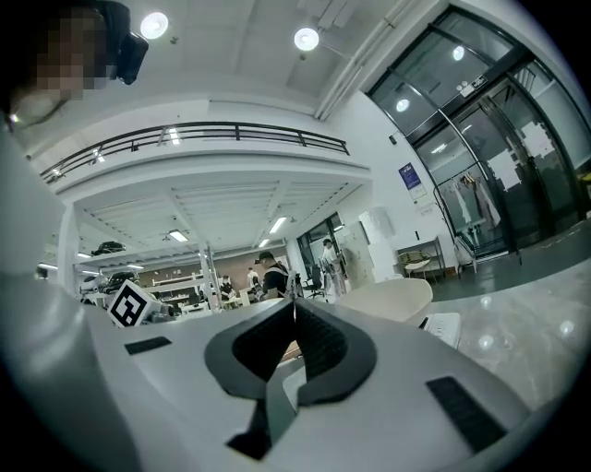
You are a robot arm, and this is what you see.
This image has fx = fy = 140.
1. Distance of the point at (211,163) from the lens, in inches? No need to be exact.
57
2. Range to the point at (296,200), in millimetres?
3503
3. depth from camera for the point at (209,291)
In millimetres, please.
1166
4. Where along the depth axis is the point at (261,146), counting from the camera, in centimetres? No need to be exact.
171
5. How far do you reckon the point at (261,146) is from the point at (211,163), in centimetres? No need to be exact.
70
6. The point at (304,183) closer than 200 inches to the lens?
yes
